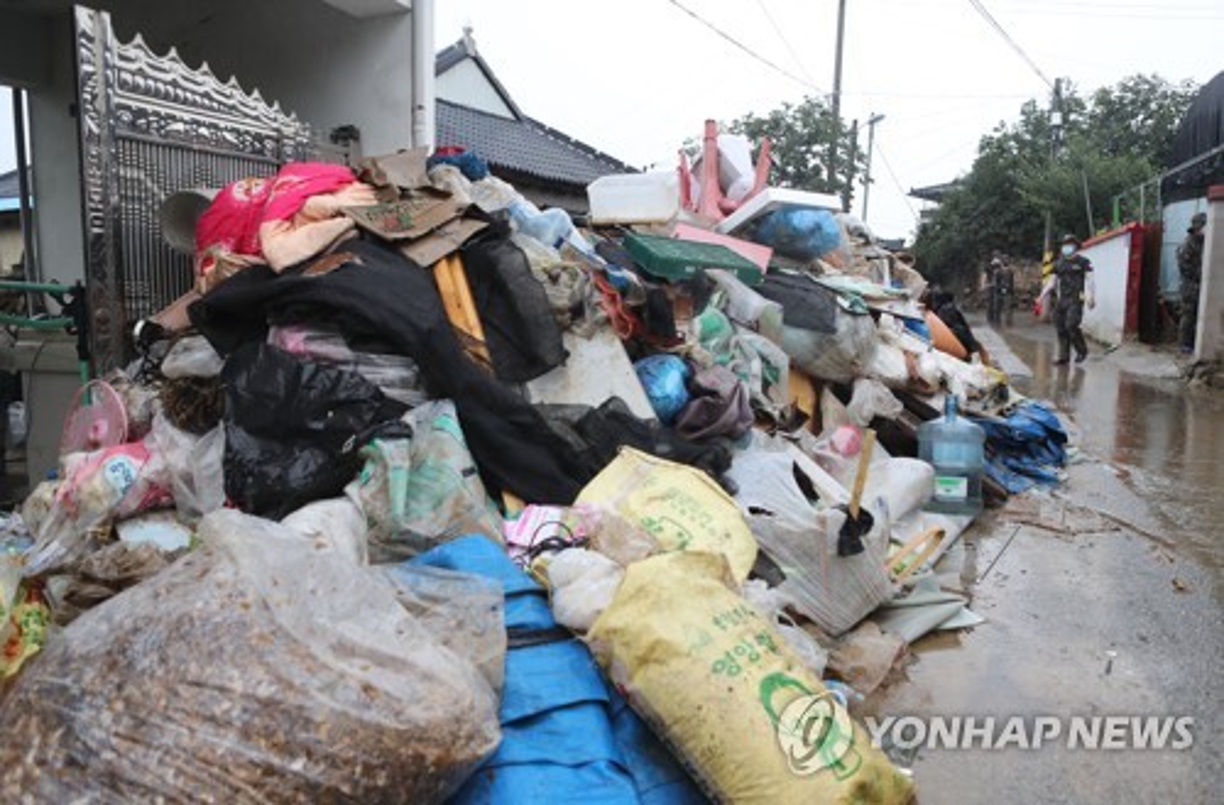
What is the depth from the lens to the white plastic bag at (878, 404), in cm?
522.3
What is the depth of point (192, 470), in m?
3.049
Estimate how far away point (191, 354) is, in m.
3.438
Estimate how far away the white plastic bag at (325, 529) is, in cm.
254.3
